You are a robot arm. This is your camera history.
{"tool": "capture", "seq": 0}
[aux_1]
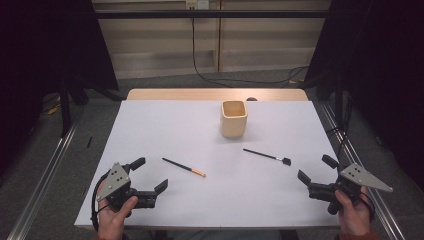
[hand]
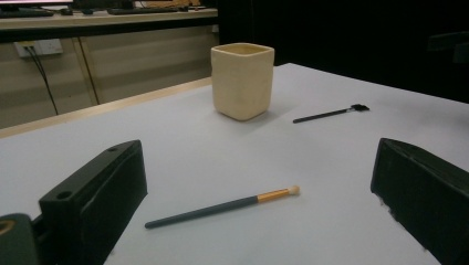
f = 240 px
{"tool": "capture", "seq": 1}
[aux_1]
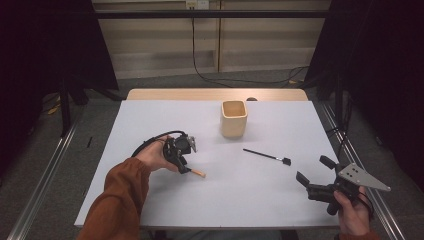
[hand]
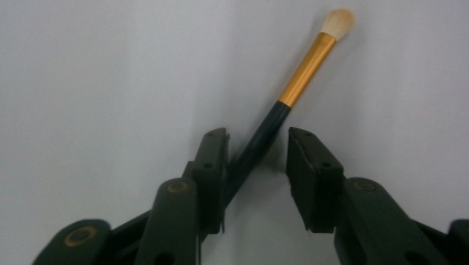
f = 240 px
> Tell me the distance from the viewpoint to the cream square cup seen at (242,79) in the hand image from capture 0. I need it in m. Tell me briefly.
Roughly 0.357 m.
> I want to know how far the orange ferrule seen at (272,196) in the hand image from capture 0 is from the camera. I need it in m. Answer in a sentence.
It's 0.246 m away.
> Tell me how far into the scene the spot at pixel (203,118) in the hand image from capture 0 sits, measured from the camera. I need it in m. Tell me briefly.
Roughly 0.410 m.
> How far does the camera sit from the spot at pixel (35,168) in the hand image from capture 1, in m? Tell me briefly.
Approximately 0.106 m.
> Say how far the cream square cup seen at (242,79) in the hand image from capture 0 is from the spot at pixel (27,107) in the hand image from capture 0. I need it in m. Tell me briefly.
Roughly 1.337 m.
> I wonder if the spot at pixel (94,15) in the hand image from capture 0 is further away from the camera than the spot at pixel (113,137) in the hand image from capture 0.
yes
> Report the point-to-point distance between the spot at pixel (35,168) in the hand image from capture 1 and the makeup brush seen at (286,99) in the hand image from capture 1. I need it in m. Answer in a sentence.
I'd say 0.114 m.
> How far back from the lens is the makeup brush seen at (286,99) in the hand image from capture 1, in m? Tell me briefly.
0.094 m or so.
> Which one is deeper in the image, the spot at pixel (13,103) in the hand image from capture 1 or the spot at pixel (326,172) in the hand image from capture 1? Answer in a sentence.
It would be the spot at pixel (13,103) in the hand image from capture 1.
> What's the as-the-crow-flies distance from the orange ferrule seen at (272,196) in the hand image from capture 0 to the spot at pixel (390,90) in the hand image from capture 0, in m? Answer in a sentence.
My estimate is 0.453 m.
